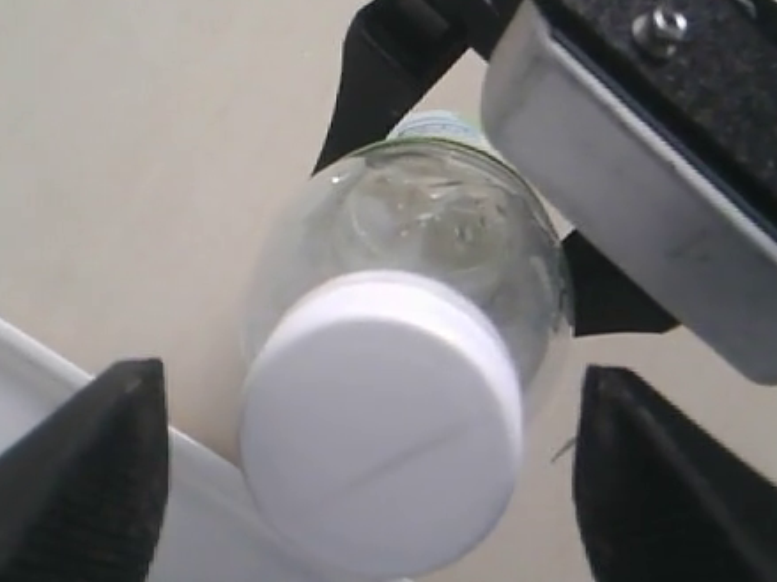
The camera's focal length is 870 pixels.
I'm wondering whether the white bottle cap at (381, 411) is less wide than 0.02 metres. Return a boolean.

false

